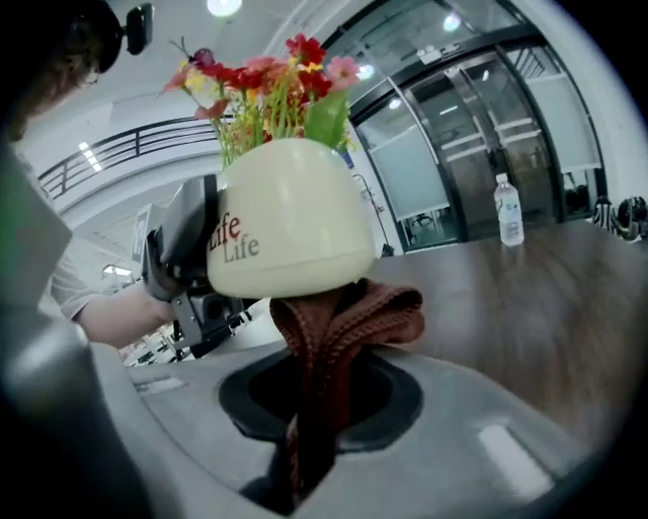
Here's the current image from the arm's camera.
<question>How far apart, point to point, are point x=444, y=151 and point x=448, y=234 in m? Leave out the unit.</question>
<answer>1.23</answer>
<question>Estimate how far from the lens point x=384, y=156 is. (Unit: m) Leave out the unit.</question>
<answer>2.10</answer>
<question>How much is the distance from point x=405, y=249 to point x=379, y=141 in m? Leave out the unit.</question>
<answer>1.91</answer>
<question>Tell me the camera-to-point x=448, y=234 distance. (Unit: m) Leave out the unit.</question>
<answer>2.02</answer>
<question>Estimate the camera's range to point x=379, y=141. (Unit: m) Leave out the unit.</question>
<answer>2.03</answer>
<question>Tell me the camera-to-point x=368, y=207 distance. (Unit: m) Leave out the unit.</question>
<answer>2.30</answer>
